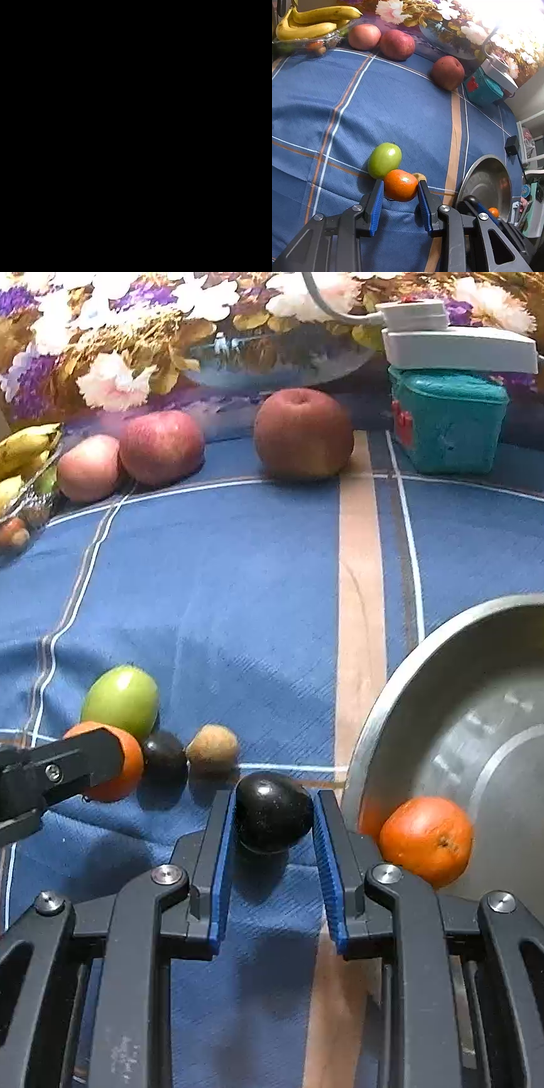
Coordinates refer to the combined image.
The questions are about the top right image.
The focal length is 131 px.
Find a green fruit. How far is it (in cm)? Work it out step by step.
Position in the image: (384, 160)
Endpoints: (368, 171), (400, 148)
Size in pixels = √((400 − 368)² + (171 − 148)²) = 39 px
Actual size ≈ 5.0 cm
Depth = focal length × actual size ÷ size in pixels = 131 × 5.0 ÷ 39 = 16.8 cm
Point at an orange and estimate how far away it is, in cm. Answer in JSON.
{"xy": [400, 185], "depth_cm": 11.8}
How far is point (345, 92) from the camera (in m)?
0.19
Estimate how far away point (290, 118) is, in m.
0.15
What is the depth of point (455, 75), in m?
0.22
